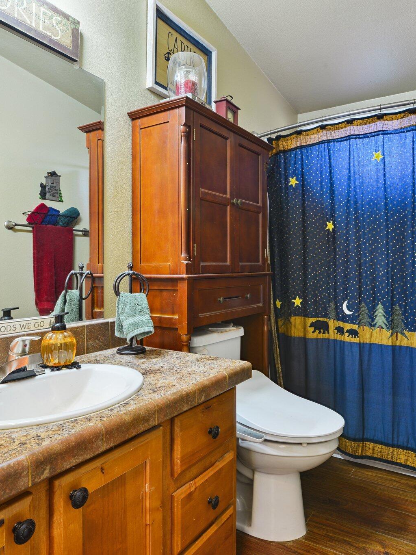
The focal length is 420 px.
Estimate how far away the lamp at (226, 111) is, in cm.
188.1
